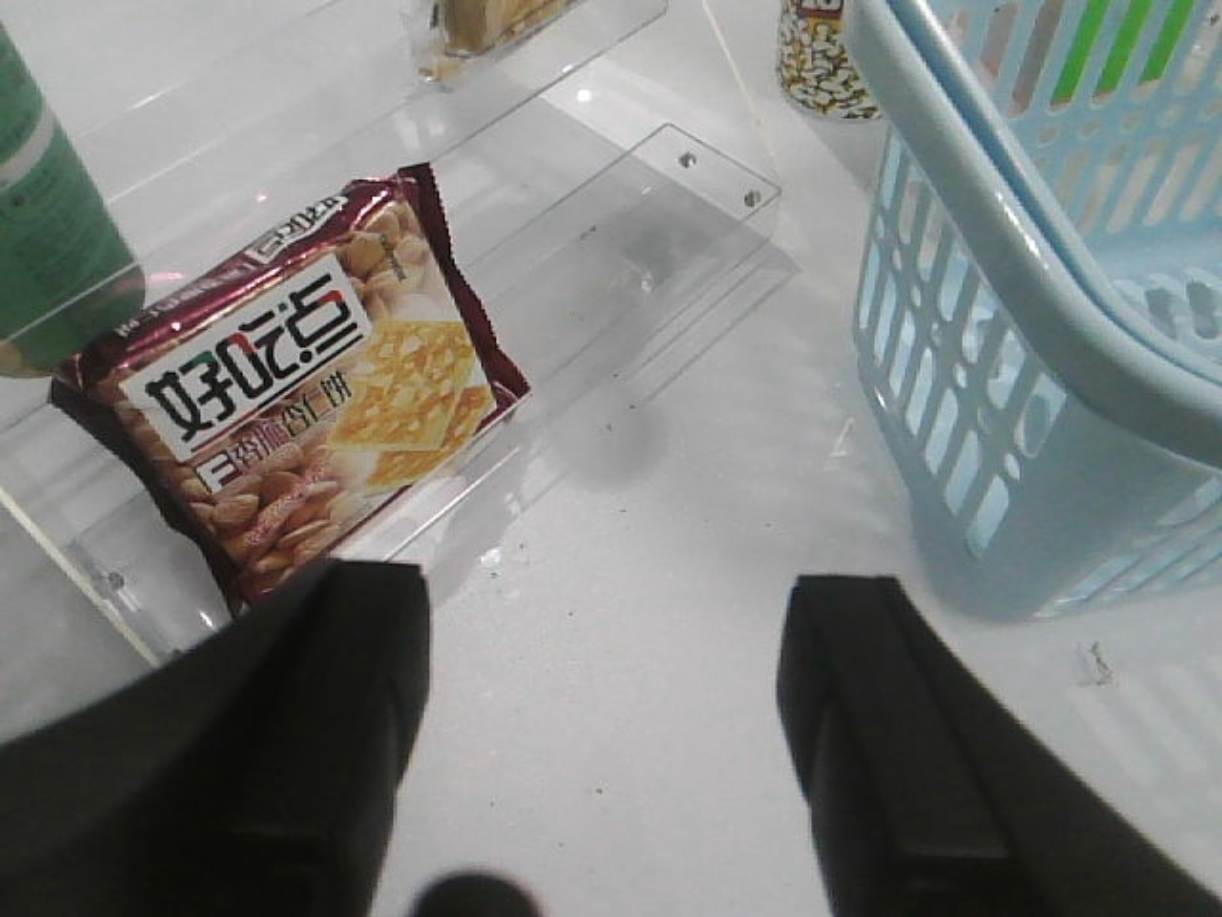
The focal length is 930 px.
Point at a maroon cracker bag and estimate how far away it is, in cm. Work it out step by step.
Location: (287, 392)
Edges: (149, 489), (462, 280)
Size in pixels = sqrt((462 - 149)**2 + (489 - 280)**2) = 376 px
Real size ~ 13.4 cm
Depth = focal length * real size / size in pixels = 930 * 13.4 / 376 = 33.1 cm
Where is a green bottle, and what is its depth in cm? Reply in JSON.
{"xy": [69, 277], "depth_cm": 29.7}
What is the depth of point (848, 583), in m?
0.11
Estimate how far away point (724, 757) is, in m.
0.34
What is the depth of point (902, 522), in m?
0.40
